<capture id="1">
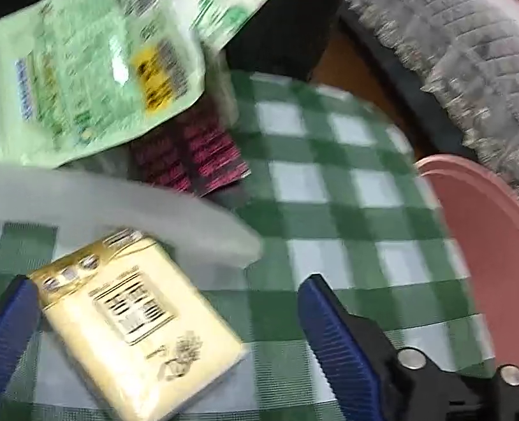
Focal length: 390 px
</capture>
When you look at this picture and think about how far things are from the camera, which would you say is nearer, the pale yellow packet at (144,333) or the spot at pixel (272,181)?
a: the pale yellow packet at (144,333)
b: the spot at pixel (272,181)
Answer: a
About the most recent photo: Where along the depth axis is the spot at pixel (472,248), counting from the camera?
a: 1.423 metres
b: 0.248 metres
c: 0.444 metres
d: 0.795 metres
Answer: c
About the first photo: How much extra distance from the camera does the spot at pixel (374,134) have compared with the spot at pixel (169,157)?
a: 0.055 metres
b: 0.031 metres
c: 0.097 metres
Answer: c
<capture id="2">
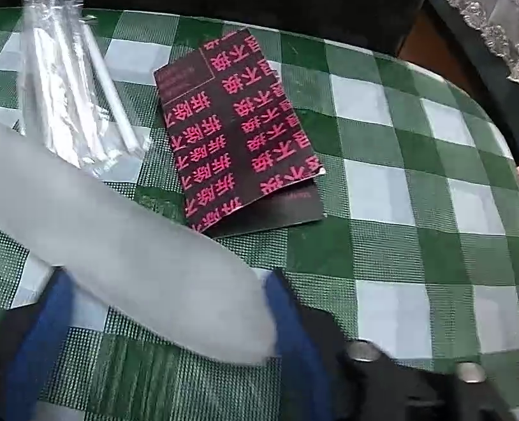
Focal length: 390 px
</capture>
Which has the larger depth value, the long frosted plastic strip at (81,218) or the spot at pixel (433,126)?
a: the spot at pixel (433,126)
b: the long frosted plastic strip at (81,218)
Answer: a
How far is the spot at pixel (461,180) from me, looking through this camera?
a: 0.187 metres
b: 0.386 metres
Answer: a
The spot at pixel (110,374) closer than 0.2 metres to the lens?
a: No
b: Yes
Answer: b
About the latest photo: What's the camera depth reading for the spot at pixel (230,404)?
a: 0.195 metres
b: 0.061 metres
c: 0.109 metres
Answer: c
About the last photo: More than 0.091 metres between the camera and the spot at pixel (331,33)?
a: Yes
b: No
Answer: a
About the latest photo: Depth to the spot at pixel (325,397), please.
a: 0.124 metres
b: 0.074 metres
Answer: b
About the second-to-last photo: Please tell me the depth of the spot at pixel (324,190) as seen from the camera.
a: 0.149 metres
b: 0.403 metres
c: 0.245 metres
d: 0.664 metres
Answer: c
